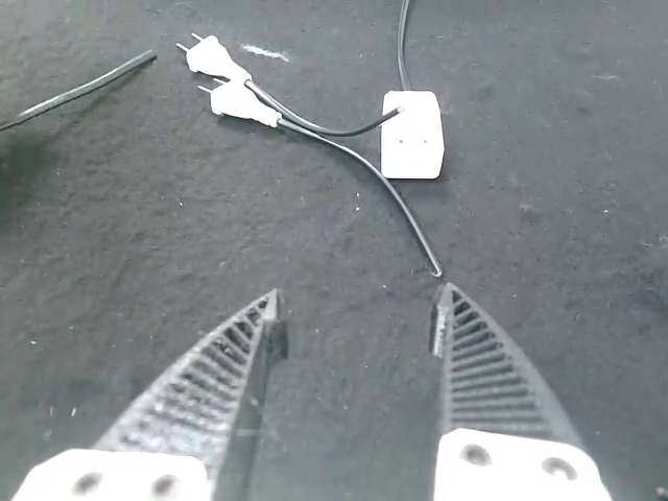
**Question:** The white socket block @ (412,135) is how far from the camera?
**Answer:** About 23.5cm.

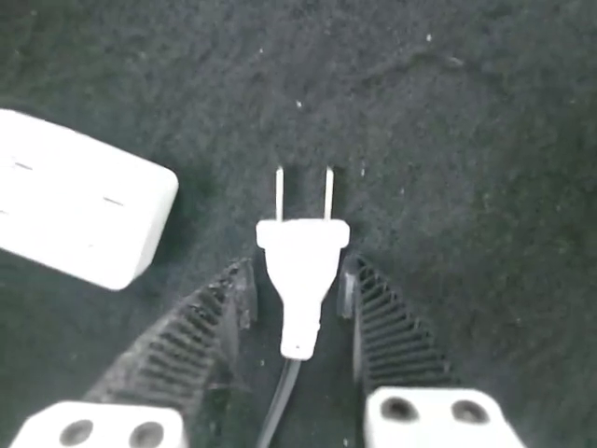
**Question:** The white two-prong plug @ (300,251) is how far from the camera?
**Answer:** About 11.2cm.

